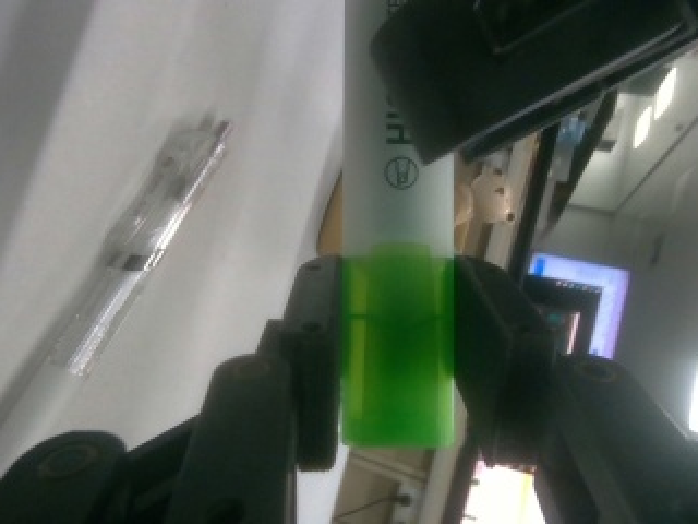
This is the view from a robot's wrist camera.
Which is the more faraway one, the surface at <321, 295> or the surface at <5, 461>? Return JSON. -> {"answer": "surface at <5, 461>"}
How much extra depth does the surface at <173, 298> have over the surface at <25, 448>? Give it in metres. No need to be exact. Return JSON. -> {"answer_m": 0.05}
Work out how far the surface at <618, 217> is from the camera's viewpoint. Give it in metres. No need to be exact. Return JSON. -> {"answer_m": 3.64}
